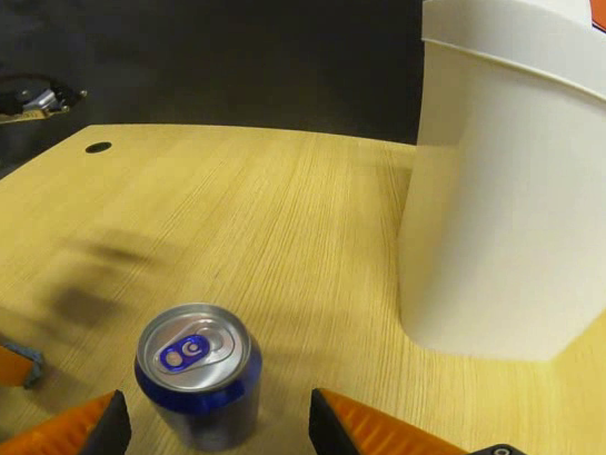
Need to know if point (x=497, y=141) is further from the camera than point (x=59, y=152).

No

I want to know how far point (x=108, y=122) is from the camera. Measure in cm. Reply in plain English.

In this image, the depth of point (x=108, y=122) is roughly 68.2 centimetres.

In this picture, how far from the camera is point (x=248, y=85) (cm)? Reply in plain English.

The camera is separated from point (x=248, y=85) by 57.8 centimetres.

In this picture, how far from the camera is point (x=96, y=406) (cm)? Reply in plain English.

Point (x=96, y=406) has a depth from the camera of 11.2 centimetres.

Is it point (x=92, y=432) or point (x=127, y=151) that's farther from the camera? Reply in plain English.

Of the two, point (x=92, y=432) and point (x=127, y=151), the farther is point (x=127, y=151).

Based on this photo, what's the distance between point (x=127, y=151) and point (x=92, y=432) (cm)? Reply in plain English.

The distance separating point (x=127, y=151) and point (x=92, y=432) is roughly 58.3 centimetres.

